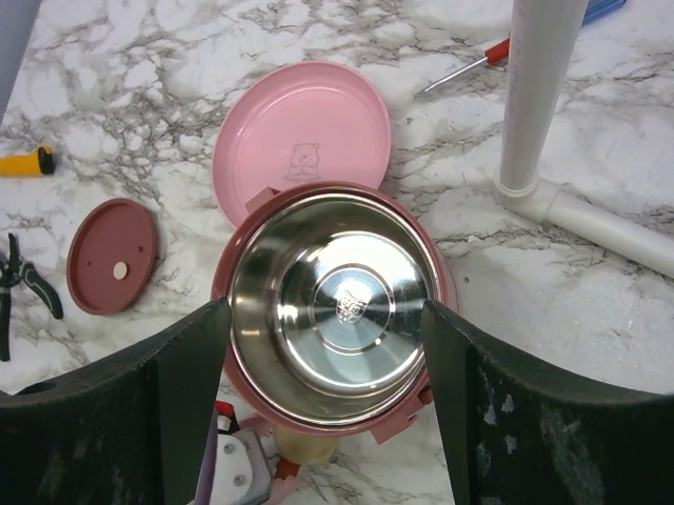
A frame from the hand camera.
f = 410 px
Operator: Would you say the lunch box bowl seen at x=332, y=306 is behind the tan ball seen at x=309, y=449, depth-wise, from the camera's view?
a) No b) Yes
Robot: a)
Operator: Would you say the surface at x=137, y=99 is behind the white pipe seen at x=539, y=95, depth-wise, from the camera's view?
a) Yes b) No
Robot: a)
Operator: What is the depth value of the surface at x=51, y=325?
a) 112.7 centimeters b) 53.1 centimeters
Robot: b)
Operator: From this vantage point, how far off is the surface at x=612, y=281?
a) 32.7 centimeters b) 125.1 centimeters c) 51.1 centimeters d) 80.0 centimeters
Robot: a)
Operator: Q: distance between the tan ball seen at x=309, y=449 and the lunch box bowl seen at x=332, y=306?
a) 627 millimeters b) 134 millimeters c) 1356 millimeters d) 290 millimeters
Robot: b)
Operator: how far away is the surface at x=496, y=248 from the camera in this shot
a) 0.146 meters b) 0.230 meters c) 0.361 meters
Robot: c)
